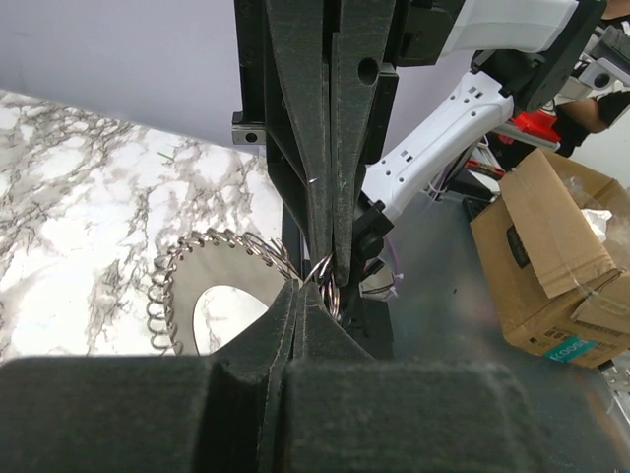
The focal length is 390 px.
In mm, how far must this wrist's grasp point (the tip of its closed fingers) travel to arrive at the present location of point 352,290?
403

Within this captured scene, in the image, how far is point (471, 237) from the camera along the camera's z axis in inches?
30.12

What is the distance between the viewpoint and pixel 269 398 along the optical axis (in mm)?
52

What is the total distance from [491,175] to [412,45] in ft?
2.697

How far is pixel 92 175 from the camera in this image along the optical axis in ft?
1.810

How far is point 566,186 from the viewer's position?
23.57 inches

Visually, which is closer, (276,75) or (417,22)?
(276,75)

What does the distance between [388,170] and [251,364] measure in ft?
1.371

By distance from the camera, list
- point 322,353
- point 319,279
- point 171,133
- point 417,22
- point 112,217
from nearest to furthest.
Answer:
1. point 322,353
2. point 319,279
3. point 417,22
4. point 112,217
5. point 171,133

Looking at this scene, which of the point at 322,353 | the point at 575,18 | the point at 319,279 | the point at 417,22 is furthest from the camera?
the point at 575,18

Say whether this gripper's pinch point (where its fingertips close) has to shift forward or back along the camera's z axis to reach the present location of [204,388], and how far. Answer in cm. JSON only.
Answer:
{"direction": "back", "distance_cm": 11.3}

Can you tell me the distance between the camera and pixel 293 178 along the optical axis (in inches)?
7.33

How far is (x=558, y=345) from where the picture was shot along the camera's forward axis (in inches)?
22.31

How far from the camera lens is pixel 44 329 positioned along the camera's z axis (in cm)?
39.2

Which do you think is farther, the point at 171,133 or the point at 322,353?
the point at 171,133

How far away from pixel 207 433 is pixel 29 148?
0.666 meters

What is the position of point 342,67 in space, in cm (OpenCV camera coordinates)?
(0.9, -6.4, 14.2)

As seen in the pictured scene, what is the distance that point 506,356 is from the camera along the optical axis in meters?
0.582

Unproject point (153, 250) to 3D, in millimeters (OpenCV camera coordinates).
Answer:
(-214, 12, 500)

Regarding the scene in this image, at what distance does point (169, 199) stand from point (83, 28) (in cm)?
30.7

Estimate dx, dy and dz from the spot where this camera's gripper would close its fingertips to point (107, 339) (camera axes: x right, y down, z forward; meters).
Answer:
(-0.216, 0.085, 0.257)

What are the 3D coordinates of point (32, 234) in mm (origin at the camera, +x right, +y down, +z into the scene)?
(-342, -9, 459)

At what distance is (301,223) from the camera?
0.561 feet

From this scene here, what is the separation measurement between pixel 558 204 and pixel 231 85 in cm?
55.6

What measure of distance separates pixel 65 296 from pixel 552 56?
0.575 metres

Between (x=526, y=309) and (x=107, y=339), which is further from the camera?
(x=526, y=309)

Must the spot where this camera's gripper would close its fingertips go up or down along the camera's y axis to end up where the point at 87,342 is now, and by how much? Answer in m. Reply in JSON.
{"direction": "down", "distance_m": 0.086}
